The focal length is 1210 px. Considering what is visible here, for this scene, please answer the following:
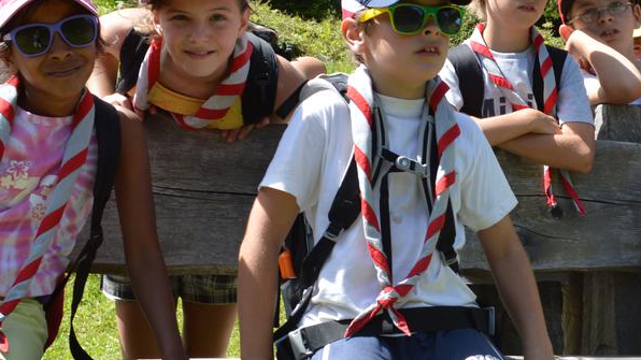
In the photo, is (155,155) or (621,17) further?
(621,17)

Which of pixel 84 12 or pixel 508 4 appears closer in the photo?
pixel 84 12

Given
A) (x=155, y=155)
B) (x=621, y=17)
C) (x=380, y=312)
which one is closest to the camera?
(x=380, y=312)

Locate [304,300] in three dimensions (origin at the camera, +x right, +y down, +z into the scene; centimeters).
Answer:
(-4, 32, 322)

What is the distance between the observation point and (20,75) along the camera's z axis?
3.34 m

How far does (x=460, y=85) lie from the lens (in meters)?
4.01

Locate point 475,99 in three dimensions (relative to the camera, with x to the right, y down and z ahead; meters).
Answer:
(0.52, -0.27, 4.01)

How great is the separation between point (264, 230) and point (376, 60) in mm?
560

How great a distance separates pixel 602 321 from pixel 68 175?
203cm

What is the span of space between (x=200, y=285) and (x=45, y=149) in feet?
3.62

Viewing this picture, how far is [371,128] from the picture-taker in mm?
3228

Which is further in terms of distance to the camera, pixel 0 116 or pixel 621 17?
pixel 621 17

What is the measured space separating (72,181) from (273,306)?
0.64 m

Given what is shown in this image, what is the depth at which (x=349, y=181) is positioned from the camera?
10.5 feet

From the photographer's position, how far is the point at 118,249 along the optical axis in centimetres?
377

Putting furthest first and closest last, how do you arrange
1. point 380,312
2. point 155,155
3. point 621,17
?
1. point 621,17
2. point 155,155
3. point 380,312

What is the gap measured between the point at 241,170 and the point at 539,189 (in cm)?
103

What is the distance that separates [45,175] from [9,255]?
224 mm

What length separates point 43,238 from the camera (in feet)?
10.8

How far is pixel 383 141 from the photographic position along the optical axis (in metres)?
3.25

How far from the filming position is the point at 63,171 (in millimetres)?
3307

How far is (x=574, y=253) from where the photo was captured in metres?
4.15

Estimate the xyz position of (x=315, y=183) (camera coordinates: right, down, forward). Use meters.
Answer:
(-0.01, 0.01, 3.25)
